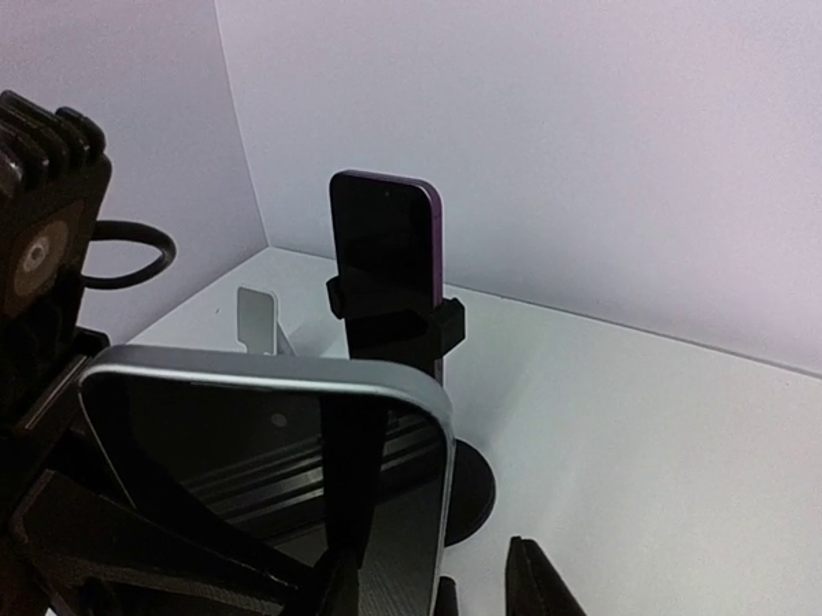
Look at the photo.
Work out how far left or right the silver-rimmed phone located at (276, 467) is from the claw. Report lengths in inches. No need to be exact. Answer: Left: 1 in.
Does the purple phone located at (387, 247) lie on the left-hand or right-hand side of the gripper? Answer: Left.
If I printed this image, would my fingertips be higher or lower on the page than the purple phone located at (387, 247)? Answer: Lower.
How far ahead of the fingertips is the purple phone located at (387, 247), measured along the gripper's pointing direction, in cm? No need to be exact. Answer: 17 cm.
